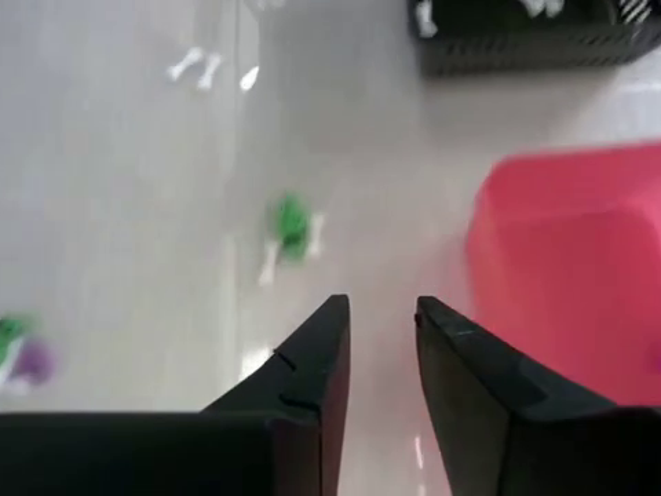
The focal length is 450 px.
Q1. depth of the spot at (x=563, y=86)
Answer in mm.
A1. ~263 millimetres

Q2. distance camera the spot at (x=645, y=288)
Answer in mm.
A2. ~229 millimetres

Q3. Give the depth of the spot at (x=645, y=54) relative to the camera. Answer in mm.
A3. ~244 millimetres

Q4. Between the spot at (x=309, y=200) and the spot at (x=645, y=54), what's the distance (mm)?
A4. ~209 millimetres

